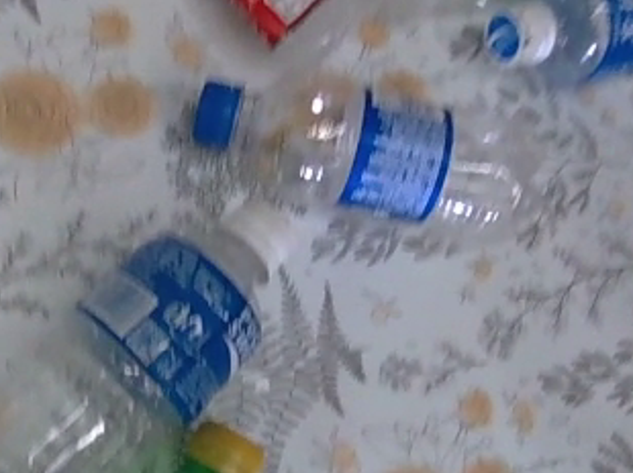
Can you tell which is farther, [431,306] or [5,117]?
[431,306]

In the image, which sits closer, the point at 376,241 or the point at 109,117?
the point at 109,117

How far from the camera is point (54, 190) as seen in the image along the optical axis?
343 millimetres

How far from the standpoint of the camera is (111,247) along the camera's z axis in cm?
34.8

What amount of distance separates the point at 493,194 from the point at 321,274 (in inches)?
3.44

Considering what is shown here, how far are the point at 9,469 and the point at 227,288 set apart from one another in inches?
3.88

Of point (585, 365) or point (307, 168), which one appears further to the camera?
point (585, 365)

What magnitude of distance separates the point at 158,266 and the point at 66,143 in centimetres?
8.9

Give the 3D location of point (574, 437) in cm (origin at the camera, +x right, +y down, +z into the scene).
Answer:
(12.8, 10.0, 41.6)

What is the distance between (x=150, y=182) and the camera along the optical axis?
360mm

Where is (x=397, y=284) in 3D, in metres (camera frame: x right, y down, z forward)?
(0.039, 0.023, 0.397)

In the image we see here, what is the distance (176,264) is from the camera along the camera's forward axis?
301mm

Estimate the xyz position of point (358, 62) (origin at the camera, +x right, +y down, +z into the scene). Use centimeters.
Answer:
(2.1, -9.1, 41.5)

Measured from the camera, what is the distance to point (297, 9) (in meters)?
0.370

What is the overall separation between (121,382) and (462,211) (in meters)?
0.165

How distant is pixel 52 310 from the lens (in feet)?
1.092

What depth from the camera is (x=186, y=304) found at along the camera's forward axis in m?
0.292

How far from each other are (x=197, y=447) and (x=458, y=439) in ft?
0.467

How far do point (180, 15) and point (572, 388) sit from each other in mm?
273

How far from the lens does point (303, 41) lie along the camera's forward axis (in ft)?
1.213

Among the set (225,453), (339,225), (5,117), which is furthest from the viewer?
(339,225)

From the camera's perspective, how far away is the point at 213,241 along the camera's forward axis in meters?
0.321

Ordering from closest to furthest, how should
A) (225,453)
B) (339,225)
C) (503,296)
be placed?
(225,453)
(339,225)
(503,296)
